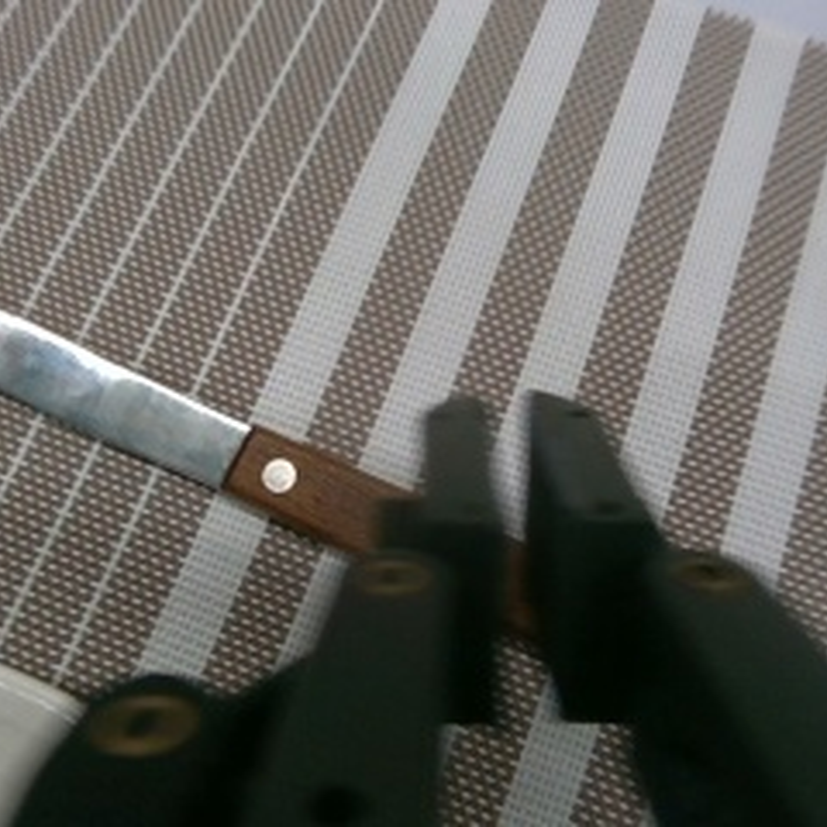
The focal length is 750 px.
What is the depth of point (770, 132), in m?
0.160
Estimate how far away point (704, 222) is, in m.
0.154
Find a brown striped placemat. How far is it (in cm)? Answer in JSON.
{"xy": [360, 208], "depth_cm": 15.4}
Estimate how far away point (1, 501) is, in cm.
13.8
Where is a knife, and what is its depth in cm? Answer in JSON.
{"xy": [239, 456], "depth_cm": 13.1}
